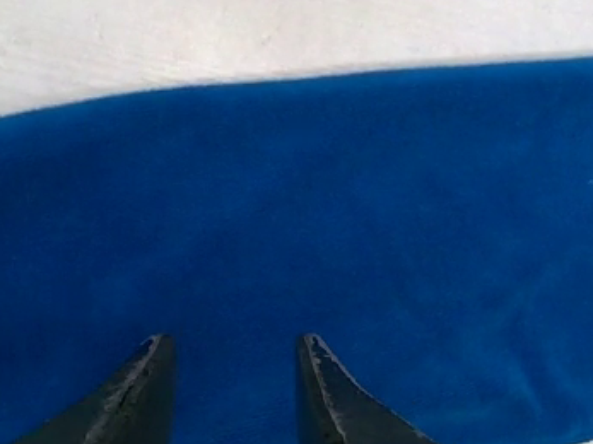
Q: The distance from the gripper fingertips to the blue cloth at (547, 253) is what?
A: ~14 cm
